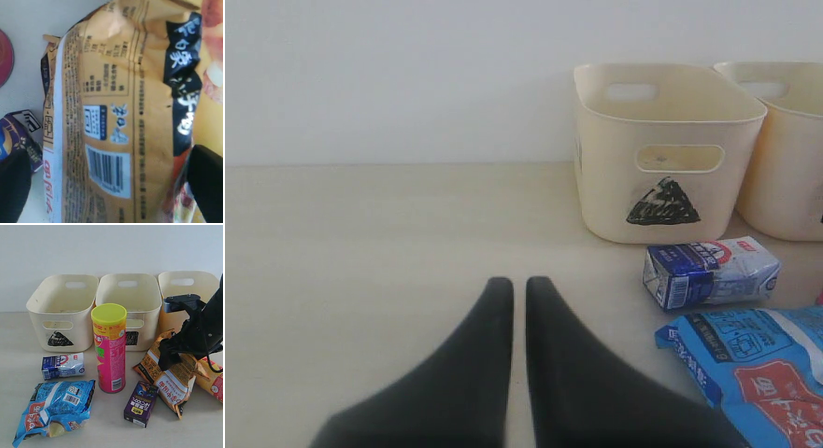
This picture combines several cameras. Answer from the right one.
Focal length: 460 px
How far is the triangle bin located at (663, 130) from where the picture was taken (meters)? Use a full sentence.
Seen from the camera, the triangle bin located at (663, 130) lies at a depth of 0.396 m.
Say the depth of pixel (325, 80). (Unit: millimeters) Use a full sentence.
The range from the camera to pixel (325, 80) is 582 mm.
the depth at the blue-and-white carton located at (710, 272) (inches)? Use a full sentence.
Looking through the camera, the blue-and-white carton located at (710, 272) is about 14.4 in away.
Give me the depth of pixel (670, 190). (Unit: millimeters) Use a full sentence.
Along the camera's viewing axis, pixel (670, 190) is 426 mm out.
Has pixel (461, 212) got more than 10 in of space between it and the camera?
Yep.
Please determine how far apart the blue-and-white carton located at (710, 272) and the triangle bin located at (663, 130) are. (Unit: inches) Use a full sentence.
Going straight from the blue-and-white carton located at (710, 272) to the triangle bin located at (663, 130) covers 4.9 in.
